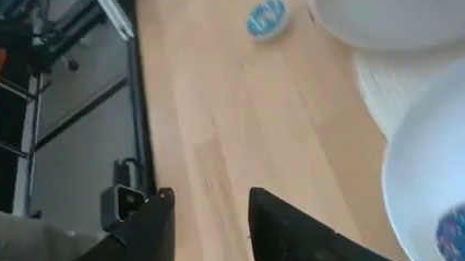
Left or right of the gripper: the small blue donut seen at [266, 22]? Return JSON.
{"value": "right"}

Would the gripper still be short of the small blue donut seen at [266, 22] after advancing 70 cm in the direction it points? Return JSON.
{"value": false}

